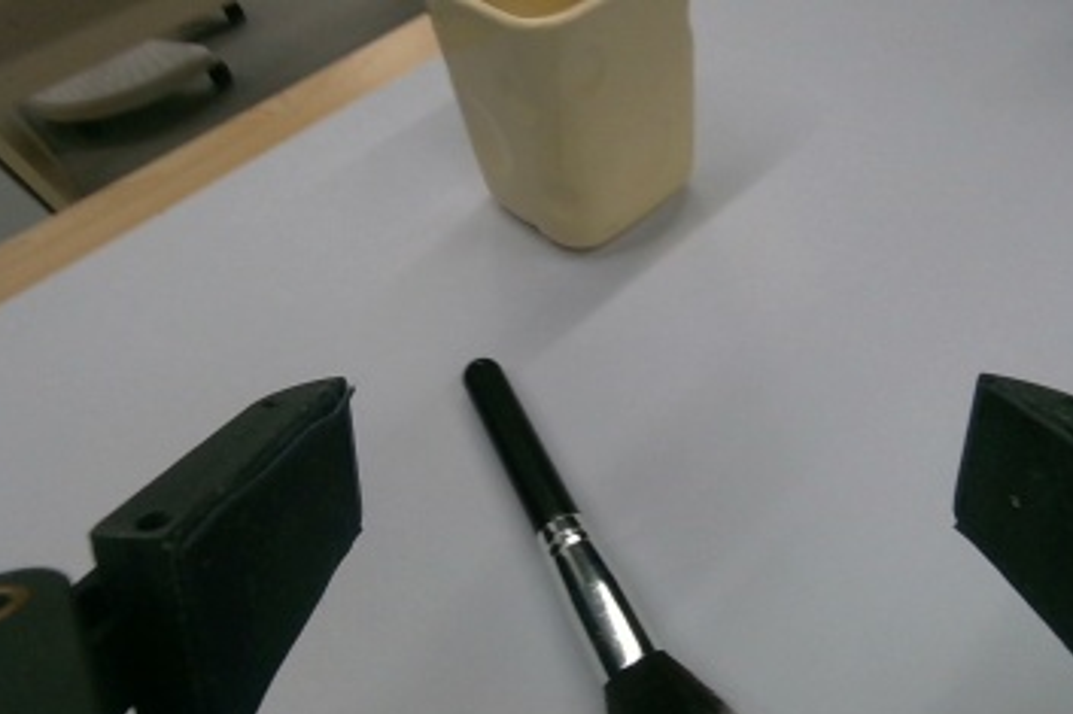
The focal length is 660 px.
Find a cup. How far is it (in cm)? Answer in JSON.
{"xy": [572, 116], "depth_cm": 24.3}
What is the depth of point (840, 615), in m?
0.199
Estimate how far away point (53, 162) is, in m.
1.474
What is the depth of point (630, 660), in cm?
18.6
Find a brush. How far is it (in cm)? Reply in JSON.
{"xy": [548, 493], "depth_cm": 22.1}
